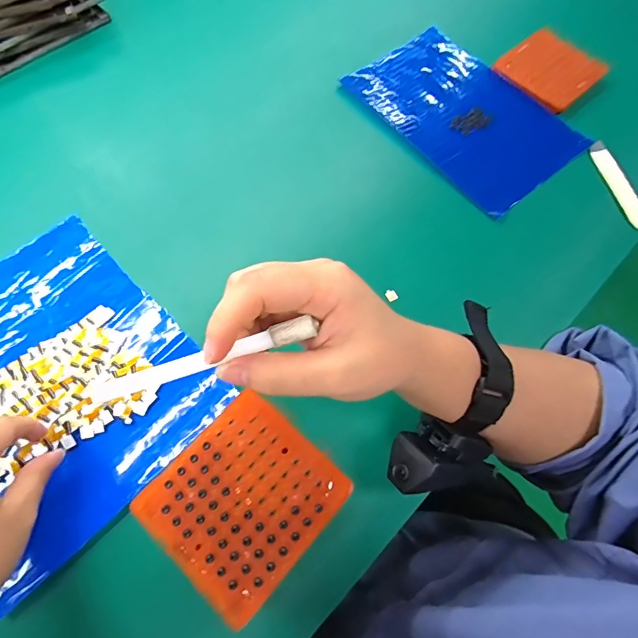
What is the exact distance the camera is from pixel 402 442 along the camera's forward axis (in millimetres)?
264

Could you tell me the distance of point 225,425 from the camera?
0.808ft

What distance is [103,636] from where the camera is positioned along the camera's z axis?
0.891ft

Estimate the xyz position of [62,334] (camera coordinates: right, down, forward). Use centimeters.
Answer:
(-20.0, 1.2, 33.5)

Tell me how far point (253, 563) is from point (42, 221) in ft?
1.095

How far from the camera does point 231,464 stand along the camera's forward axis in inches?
9.34

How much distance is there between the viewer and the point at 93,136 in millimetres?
408

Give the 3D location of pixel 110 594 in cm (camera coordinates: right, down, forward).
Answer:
(-13.8, 18.3, 28.5)

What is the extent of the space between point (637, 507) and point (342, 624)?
206 mm

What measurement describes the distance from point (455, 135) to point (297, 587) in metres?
0.419

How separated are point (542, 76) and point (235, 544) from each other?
507 mm

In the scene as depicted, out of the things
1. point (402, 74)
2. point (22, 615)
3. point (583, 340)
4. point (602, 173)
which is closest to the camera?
point (22, 615)

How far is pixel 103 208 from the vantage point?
14.99 inches

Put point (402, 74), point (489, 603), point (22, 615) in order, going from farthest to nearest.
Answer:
point (402, 74) → point (22, 615) → point (489, 603)

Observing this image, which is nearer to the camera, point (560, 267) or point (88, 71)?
point (560, 267)

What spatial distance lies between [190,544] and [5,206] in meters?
0.338

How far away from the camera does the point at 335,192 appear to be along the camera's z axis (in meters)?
0.424

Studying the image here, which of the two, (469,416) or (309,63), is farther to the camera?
(309,63)

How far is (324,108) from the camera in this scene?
45.4 centimetres

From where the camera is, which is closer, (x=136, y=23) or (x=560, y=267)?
(x=560, y=267)

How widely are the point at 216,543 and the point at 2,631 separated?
6.38 inches

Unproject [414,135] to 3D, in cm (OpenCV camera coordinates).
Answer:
(9.6, -18.3, 42.9)

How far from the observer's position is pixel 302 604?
0.923 feet
